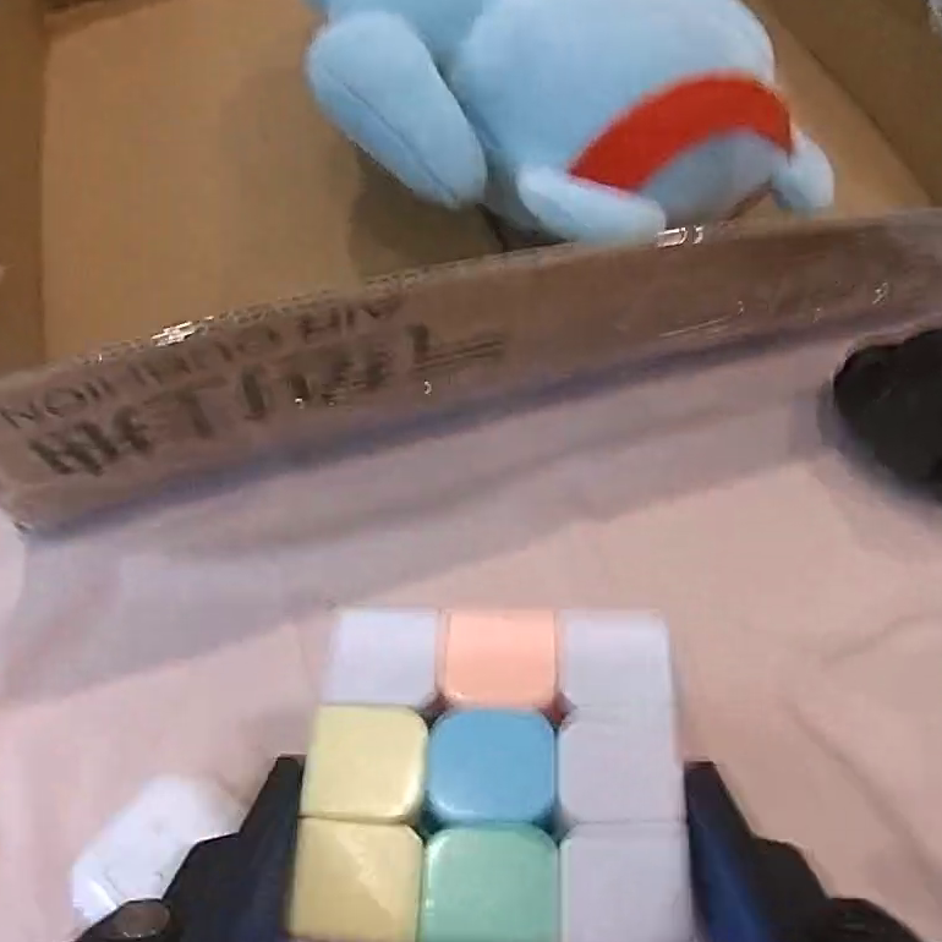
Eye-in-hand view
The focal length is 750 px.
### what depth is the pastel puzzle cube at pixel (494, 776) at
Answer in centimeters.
The camera is 10.4 centimeters from the pastel puzzle cube at pixel (494, 776).

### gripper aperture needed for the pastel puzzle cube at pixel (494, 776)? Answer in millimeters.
Something like 19 millimeters.

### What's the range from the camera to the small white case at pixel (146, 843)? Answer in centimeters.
About 14.2 centimeters.

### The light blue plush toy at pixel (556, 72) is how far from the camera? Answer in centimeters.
It's about 18.2 centimeters away.

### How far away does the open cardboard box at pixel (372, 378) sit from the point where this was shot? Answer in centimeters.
18.8 centimeters, roughly.

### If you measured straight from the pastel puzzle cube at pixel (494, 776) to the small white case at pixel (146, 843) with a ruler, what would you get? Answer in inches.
Close to 3.5 inches.

